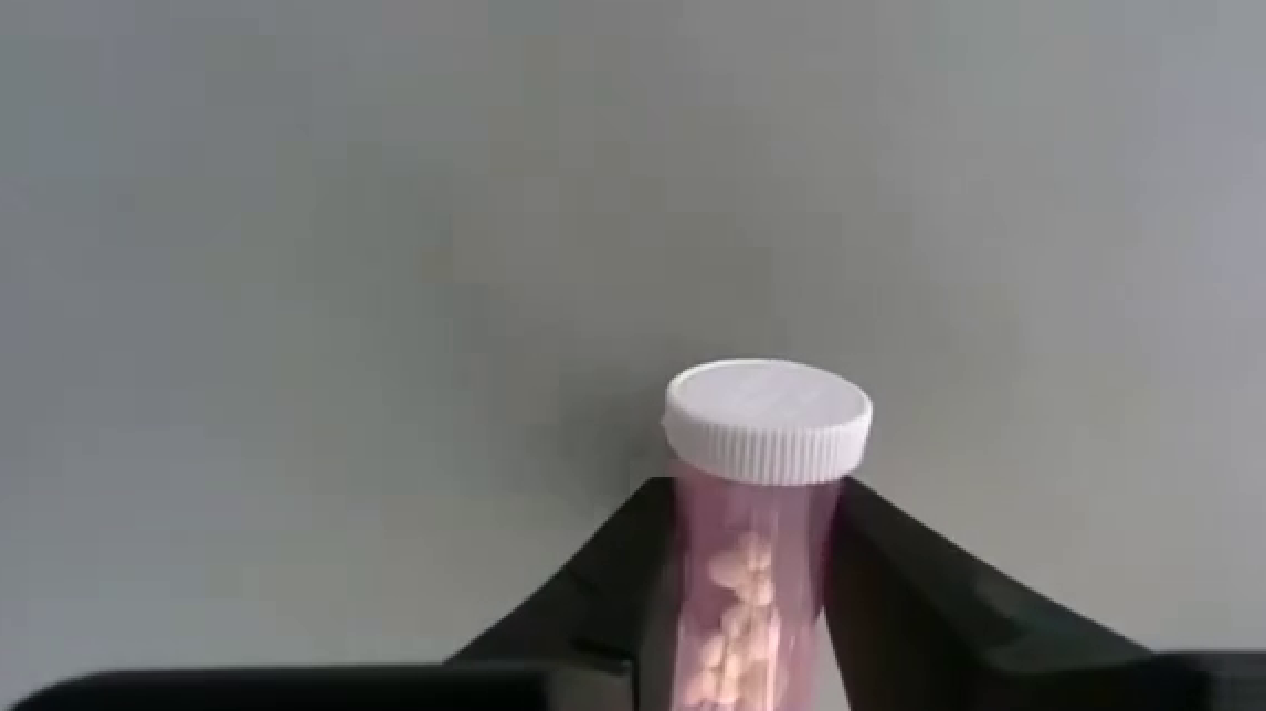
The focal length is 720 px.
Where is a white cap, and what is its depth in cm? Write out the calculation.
Position in the image: (765, 420)
Edges: (663, 421), (871, 421)
Size in pixels = 871 − 663 = 208 px
Real size ≈ 2.7 cm
Depth = focal length × real size ÷ size in pixels = 720 × 2.7 ÷ 208 = 9.3 cm
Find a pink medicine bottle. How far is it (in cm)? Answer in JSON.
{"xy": [752, 531], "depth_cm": 9.1}
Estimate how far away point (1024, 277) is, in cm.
10.9
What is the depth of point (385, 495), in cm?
11.0
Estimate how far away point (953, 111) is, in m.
0.102
